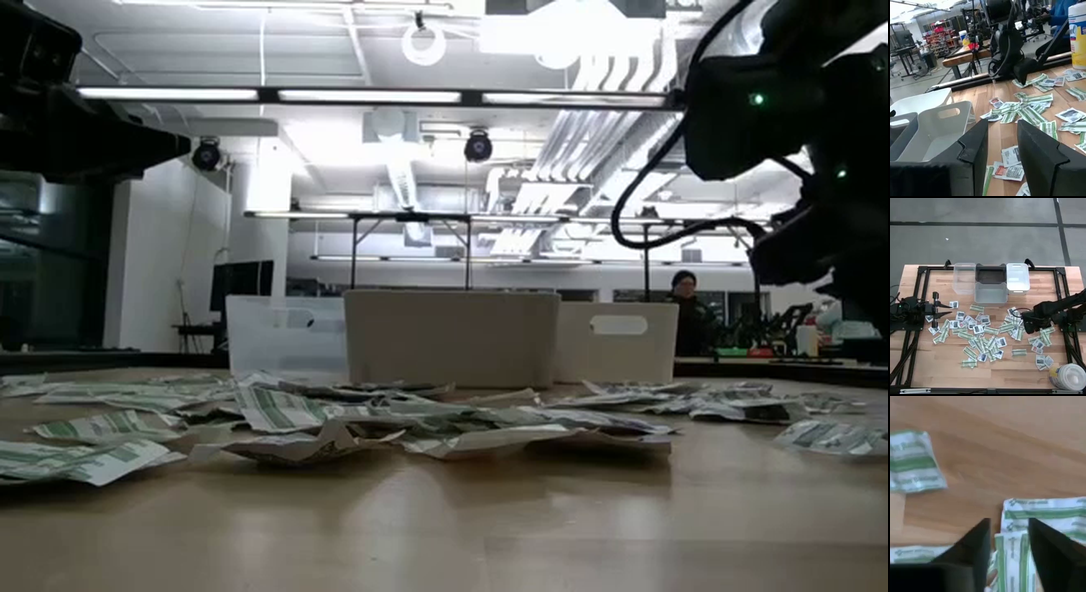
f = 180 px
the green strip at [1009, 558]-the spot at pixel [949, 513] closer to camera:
the spot at pixel [949, 513]
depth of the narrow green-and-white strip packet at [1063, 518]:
13.4 cm
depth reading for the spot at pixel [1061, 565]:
6.3 cm
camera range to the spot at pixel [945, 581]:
3.6 cm
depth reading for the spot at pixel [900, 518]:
12.0 cm
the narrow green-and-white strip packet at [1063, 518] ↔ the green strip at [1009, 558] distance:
5.6 cm
